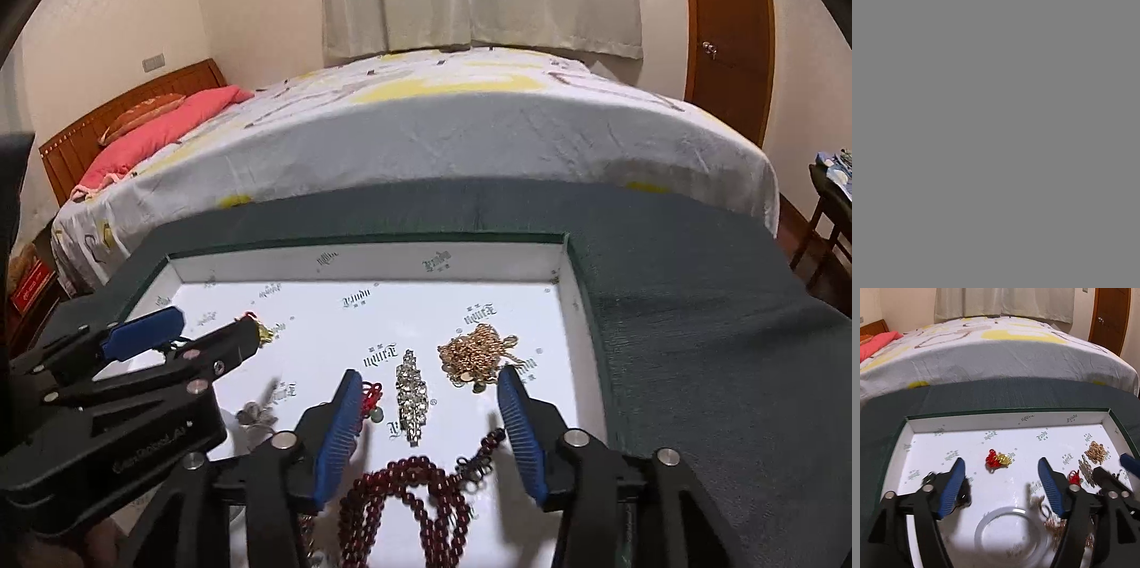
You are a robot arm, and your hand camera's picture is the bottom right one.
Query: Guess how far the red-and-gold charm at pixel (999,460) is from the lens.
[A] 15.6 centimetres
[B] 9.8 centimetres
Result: [A] 15.6 centimetres
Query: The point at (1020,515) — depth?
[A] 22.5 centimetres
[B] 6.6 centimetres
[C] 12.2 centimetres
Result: [C] 12.2 centimetres
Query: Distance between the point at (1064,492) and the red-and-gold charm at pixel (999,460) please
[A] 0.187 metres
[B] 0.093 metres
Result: [B] 0.093 metres
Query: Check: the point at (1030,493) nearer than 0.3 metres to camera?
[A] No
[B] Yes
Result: [B] Yes
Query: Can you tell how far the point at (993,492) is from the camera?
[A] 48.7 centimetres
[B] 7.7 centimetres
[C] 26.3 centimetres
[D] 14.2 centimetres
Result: [D] 14.2 centimetres
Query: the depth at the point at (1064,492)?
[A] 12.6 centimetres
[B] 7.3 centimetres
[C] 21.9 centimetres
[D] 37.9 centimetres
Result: [B] 7.3 centimetres
